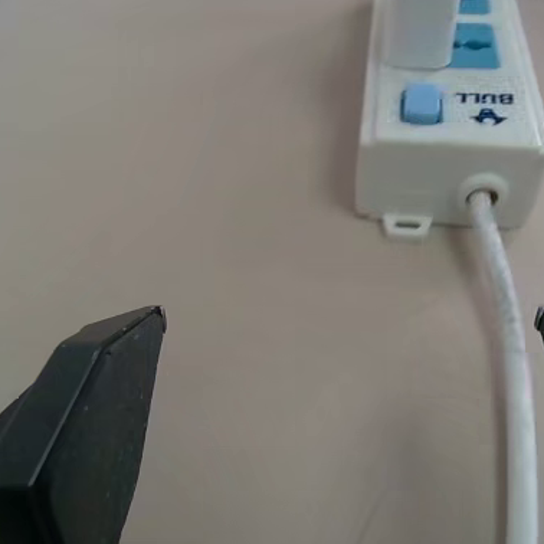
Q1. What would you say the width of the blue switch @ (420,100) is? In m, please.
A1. 0.012 metres.

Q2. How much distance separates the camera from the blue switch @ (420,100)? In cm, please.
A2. 17.7 centimetres.

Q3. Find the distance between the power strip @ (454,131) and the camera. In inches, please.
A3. 6.8 inches.

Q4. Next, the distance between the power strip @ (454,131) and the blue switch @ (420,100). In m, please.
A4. 0.015 metres.

